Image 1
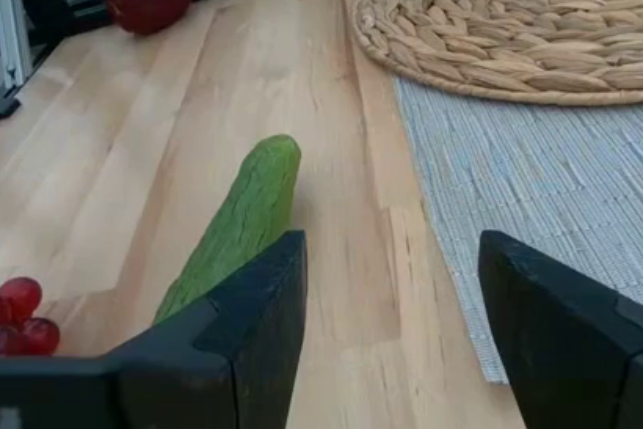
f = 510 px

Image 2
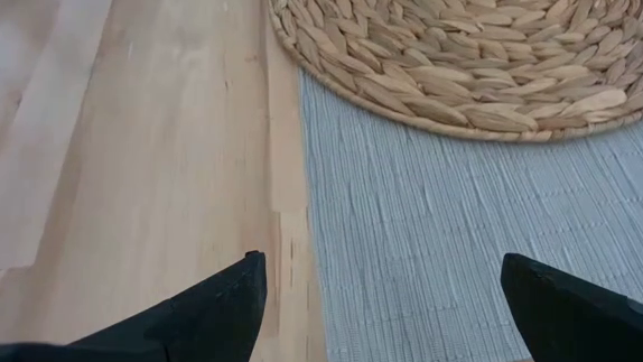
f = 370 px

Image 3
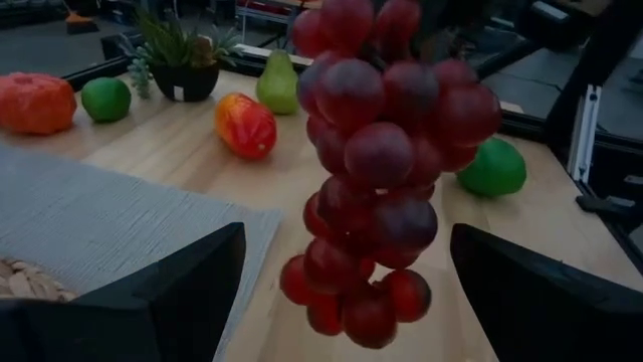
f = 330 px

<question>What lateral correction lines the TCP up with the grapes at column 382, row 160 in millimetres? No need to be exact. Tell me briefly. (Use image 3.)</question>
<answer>It's 6 millimetres to the right.</answer>
